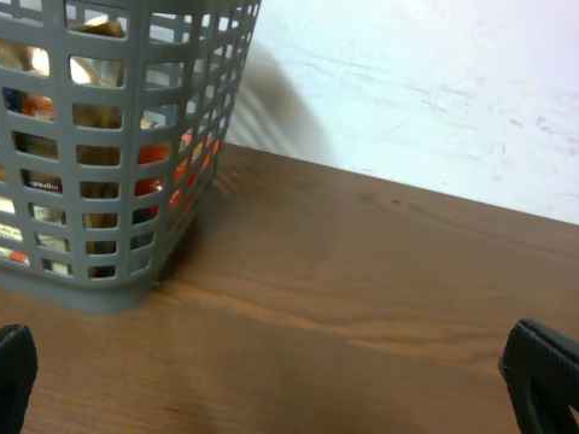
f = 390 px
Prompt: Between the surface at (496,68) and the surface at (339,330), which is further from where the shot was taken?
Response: surface at (496,68)

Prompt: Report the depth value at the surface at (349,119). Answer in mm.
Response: 582

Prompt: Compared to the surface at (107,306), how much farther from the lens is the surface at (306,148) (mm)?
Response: 321

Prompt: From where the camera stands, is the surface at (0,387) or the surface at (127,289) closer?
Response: surface at (0,387)

